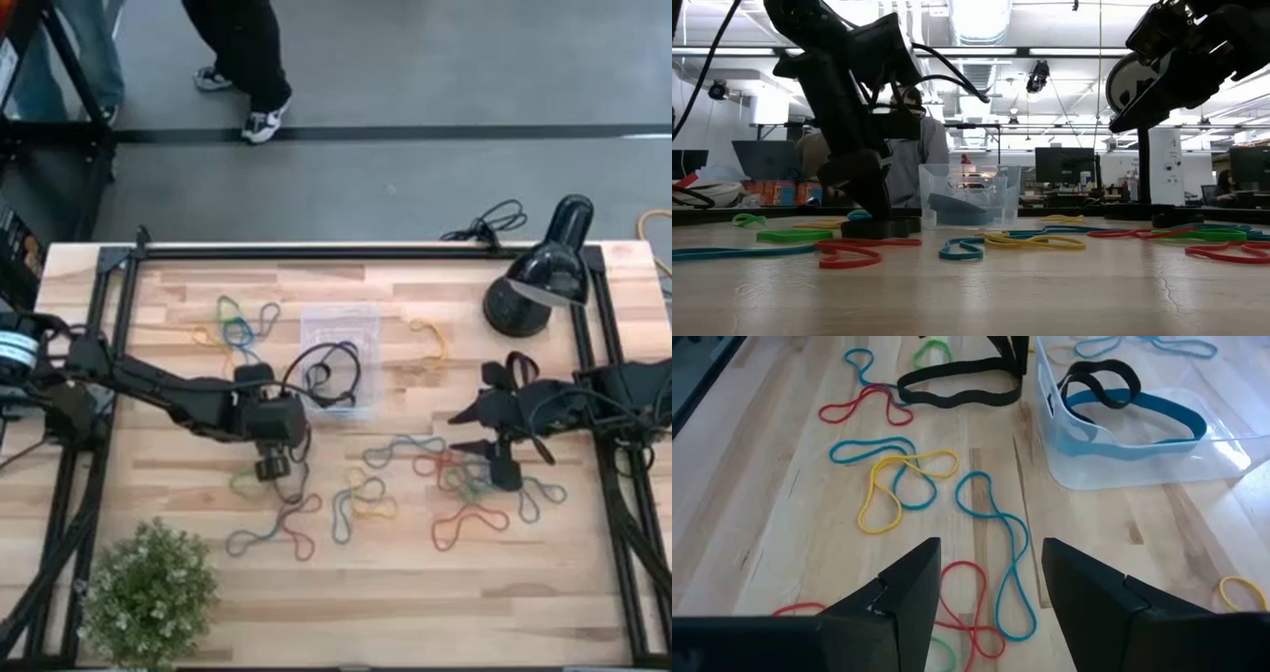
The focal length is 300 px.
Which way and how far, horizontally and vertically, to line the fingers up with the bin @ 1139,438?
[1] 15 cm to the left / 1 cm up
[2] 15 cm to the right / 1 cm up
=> 2
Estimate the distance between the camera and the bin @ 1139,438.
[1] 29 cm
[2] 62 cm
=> 1
